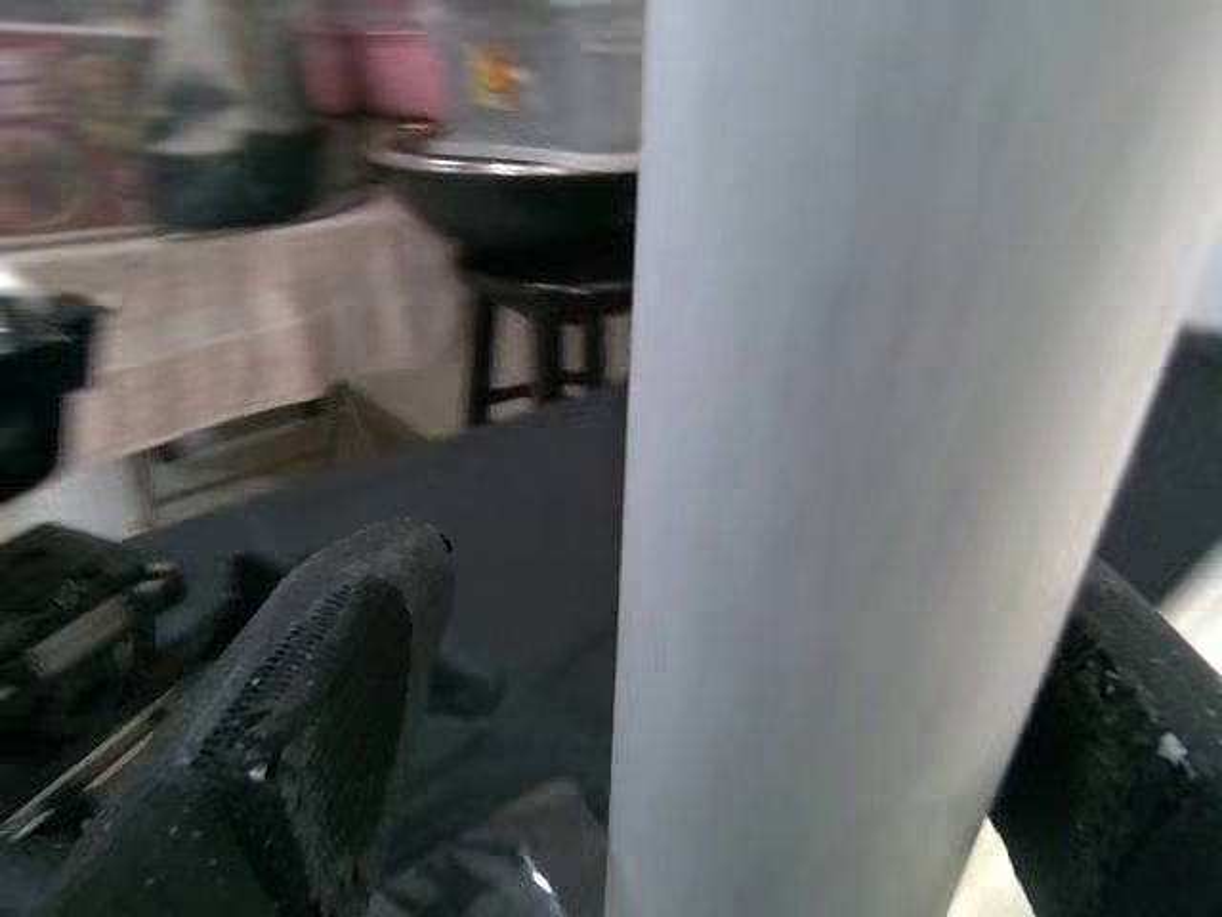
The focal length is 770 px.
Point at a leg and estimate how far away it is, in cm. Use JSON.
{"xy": [900, 438], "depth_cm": 4.7}
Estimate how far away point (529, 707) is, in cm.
24.2
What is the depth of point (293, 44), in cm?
85.2
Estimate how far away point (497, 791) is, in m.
0.217
